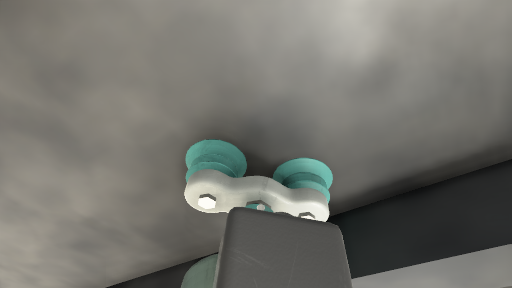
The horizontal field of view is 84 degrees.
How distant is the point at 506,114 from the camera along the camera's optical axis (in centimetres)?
12.4

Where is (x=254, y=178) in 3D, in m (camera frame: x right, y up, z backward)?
(-0.001, -0.016, -0.132)

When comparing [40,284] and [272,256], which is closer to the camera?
[272,256]

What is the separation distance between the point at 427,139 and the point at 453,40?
4.7 cm

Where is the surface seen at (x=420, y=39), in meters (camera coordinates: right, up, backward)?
(0.062, 0.039, -0.106)

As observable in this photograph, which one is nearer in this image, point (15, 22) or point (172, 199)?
point (15, 22)

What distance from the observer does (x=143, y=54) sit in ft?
0.38

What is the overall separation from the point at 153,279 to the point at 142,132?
0.478ft

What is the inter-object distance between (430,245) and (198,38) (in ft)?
0.46

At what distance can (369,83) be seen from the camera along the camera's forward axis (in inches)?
4.66

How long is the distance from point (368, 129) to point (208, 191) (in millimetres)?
80

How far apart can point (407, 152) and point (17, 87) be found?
18.7 centimetres

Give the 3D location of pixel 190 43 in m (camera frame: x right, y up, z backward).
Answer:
(-0.026, 0.040, -0.112)

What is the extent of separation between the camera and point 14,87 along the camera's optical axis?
129 mm

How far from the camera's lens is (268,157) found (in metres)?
0.15

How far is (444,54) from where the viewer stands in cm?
10.9

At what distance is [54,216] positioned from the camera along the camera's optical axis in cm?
19.1

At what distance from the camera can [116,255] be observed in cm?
22.0

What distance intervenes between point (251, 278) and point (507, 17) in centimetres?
12.2

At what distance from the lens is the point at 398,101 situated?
123mm

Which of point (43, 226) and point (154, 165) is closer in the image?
point (154, 165)

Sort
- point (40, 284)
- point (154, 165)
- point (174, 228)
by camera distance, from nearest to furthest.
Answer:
point (154, 165)
point (174, 228)
point (40, 284)

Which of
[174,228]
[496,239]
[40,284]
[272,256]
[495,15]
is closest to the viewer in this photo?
[272,256]
